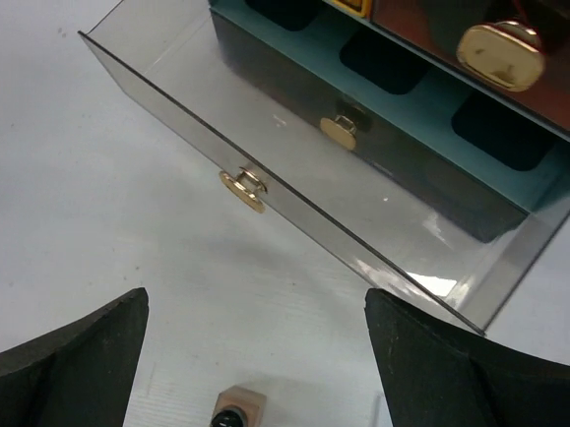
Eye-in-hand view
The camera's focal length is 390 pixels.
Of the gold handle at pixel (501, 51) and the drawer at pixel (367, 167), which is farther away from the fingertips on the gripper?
The drawer

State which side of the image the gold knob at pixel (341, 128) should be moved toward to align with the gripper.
Left

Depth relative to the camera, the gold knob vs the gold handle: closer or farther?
Farther

